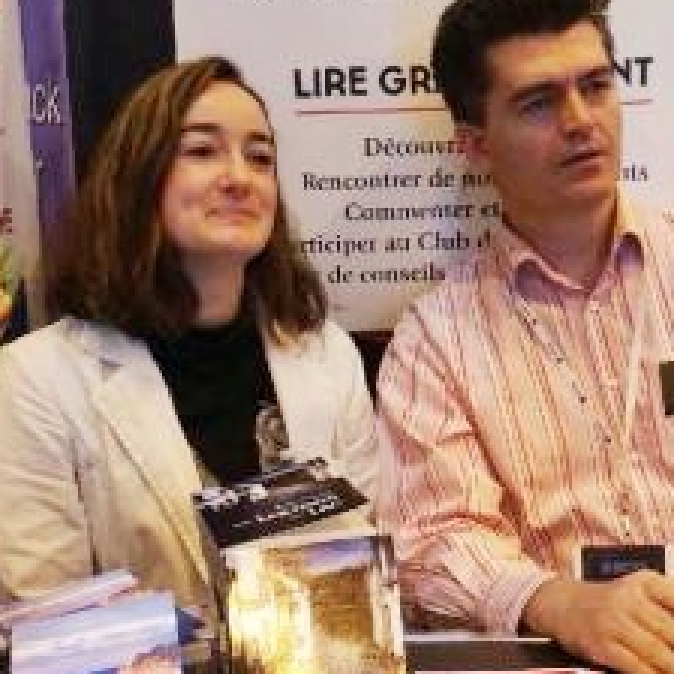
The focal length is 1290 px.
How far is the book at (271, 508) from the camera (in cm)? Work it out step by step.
Opposite edges: (202, 539), (363, 493)
Actual size ≈ 14.6 cm
Size in the image = √((363 − 202)² + (539 − 493)²) = 167 px
Distance from the camera = focal length × actual size ÷ size in the image = 1290 × 14.6 ÷ 167 = 112.8 cm
